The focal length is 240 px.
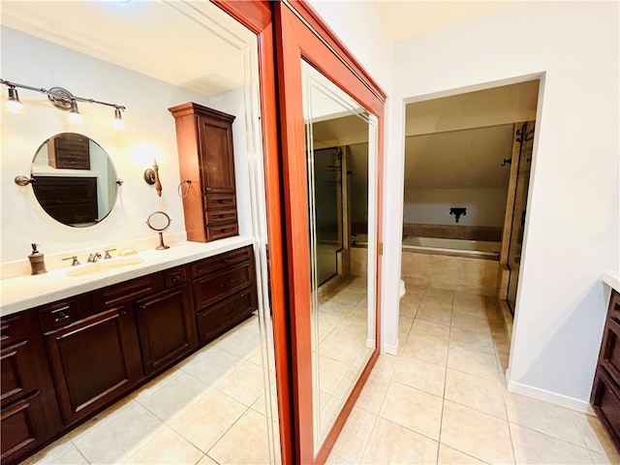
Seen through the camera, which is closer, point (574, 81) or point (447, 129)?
point (574, 81)

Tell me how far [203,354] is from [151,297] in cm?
50

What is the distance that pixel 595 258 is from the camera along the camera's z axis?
4.56 feet

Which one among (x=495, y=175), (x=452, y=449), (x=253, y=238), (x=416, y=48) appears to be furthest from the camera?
(x=495, y=175)

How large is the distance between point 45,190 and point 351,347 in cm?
214

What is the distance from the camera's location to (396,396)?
167 cm

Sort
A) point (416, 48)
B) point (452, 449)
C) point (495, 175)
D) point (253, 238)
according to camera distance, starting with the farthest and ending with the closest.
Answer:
point (495, 175) → point (416, 48) → point (452, 449) → point (253, 238)

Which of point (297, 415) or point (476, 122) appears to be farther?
point (476, 122)

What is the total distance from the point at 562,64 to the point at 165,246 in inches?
96.6

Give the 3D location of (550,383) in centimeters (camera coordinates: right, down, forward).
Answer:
(158, 99, 159)

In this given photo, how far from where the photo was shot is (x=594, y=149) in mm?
1320

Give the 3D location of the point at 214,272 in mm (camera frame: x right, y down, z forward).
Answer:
(-578, 243, 1465)

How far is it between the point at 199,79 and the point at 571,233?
7.06 ft

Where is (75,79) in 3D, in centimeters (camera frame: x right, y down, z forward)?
(-112, -73, 116)

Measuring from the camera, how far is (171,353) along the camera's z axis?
1594 mm

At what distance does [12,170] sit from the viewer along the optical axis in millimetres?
1081

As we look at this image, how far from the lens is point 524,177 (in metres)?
2.60

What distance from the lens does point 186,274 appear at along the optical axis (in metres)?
1.53

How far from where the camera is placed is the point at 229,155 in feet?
3.50

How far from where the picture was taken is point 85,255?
4.41 ft

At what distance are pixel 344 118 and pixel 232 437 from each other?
1945 millimetres

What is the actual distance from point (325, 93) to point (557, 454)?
7.23 ft

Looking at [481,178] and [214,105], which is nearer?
[214,105]
